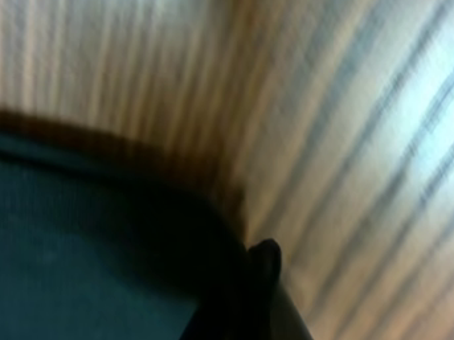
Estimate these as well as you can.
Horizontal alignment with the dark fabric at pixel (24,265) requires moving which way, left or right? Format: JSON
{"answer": "left"}
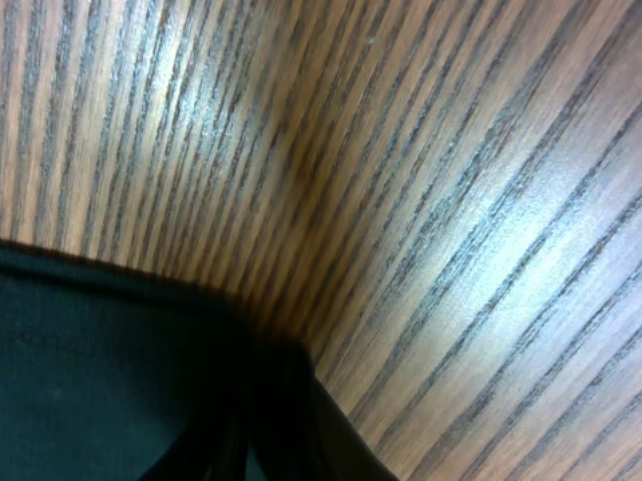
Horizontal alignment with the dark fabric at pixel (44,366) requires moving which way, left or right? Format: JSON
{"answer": "left"}
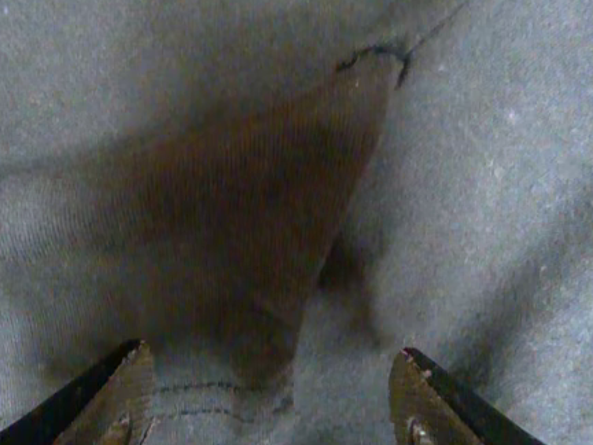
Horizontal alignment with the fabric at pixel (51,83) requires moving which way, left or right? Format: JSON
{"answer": "left"}
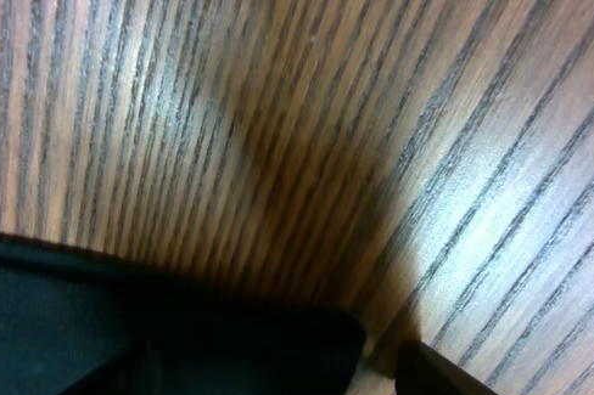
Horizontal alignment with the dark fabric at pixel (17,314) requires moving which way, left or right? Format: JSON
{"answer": "left"}
